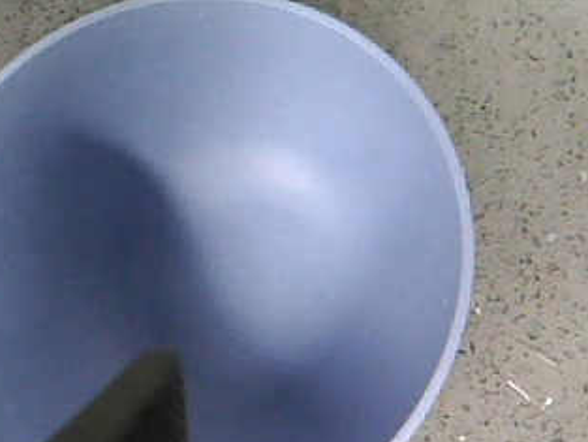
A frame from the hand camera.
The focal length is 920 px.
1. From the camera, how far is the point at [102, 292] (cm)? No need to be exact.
~31 cm
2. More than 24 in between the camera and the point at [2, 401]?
no
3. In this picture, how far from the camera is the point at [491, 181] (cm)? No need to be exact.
~31 cm
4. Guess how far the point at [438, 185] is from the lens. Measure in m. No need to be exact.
~0.24 m
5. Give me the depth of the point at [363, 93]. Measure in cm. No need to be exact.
~26 cm
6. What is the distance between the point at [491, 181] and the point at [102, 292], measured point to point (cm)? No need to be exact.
~13 cm
